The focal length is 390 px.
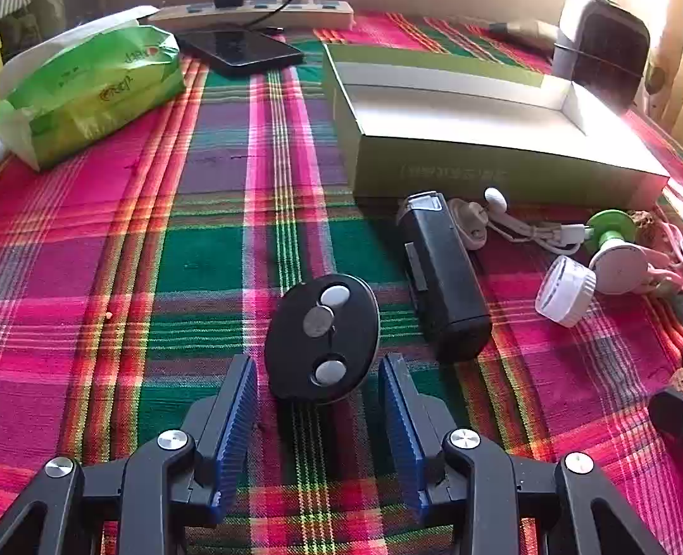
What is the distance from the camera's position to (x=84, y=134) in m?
0.19

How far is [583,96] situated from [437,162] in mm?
232

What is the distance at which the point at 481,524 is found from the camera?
0.181 feet

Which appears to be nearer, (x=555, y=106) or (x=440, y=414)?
(x=440, y=414)

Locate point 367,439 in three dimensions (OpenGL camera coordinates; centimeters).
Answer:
(0.9, -5.2, -11.8)

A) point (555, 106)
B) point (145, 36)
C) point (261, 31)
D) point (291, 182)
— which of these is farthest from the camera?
point (261, 31)

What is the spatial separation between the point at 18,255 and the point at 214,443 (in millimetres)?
158

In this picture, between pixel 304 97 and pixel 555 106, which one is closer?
pixel 304 97

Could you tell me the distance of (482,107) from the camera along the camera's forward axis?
284 mm

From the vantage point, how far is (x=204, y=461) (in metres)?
0.07

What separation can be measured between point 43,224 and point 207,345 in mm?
123

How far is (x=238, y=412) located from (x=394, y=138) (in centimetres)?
13.0

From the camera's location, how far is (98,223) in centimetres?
16.5

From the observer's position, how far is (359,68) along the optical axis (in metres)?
0.27

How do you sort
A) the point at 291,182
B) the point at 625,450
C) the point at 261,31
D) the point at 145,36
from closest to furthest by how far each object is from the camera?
the point at 625,450
the point at 291,182
the point at 145,36
the point at 261,31

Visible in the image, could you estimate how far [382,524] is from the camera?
0.331ft

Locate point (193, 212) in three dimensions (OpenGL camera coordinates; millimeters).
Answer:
(-71, 31, -176)

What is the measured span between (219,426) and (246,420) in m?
0.02

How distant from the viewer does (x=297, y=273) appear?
159 millimetres

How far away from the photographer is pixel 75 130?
0.19 meters

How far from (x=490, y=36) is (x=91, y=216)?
0.61 metres

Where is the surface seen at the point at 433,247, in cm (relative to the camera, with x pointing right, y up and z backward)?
(3.4, 1.1, -14.0)
